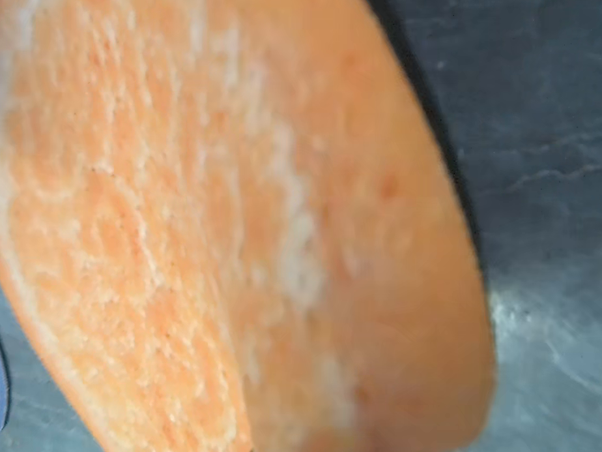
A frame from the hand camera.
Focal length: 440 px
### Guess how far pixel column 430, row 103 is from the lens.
10.2 centimeters

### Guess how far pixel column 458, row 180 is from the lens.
10.6 centimeters

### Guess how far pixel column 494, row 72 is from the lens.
9.5 centimeters

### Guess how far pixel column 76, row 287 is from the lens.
14.9 centimeters

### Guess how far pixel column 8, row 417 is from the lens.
23.7 centimeters

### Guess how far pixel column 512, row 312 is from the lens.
11.2 centimeters

